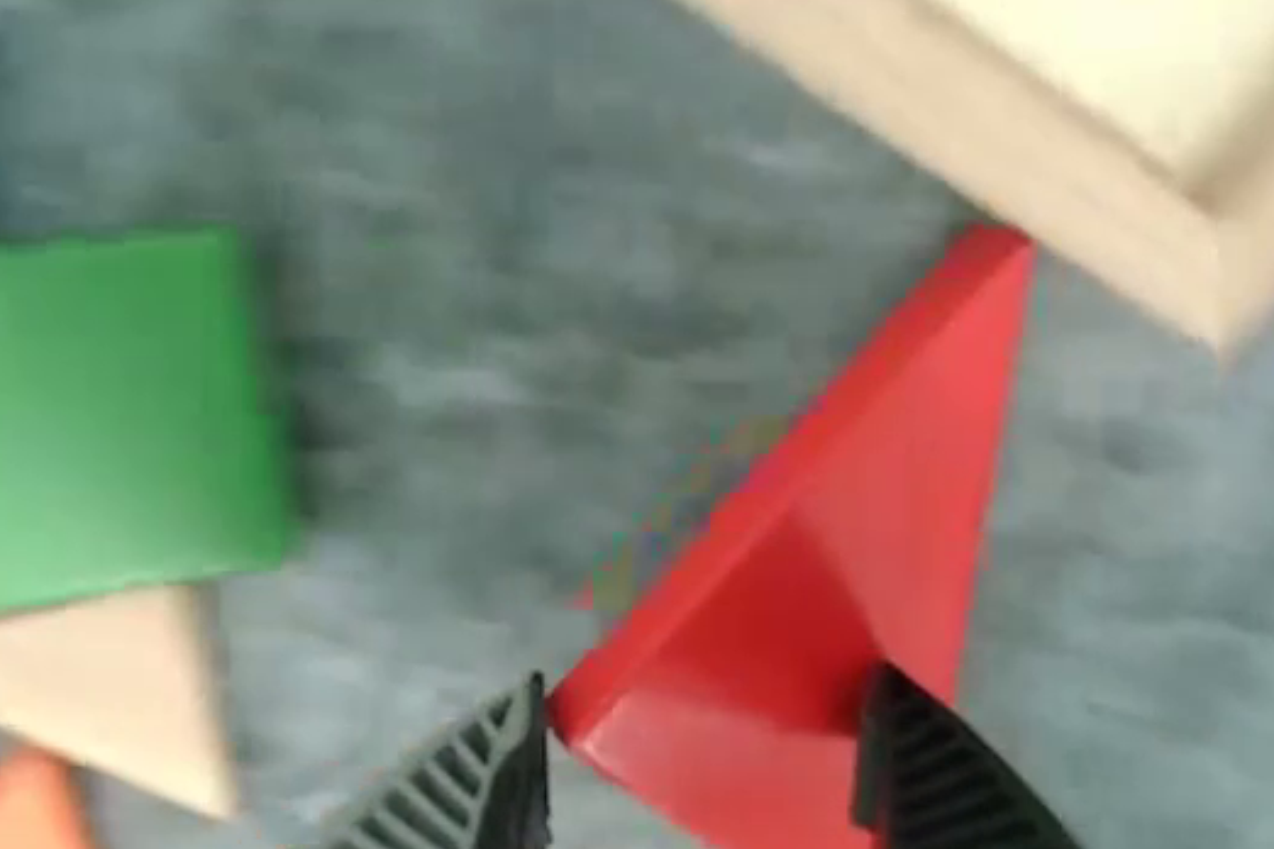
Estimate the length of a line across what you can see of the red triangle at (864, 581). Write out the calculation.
True span ~ 6.6 cm
Endpoints: (697, 836), (1014, 356)
Span in the image = sqrt((1014 - 697)**2 + (836 - 356)**2) = 575 px
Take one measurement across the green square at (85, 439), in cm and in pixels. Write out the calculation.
True span ~ 3.7 cm
Endpoints: (58, 244), (106, 592)
Span in the image = sqrt((106 - 58)**2 + (592 - 244)**2) = 351 px
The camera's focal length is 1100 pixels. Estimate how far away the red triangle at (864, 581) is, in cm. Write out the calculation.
Depth = focal length * true span / span in the image = 1100 * 6.6 / 575 = 12.6 cm
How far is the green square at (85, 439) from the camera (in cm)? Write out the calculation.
Depth = focal length * true span / span in the image = 1100 * 3.7 / 351 = 11.6 cm
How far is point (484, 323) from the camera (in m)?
0.122
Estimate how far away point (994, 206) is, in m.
0.113
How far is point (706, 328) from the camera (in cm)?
12.2
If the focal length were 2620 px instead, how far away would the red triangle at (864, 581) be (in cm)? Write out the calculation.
Depth = focal length * true span / span in the image = 2620 * 6.6 / 575 = 30.1 cm
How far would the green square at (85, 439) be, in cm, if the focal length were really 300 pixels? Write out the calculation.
Depth = focal length * true span / span in the image = 300 * 3.7 / 351 = 3.2 cm
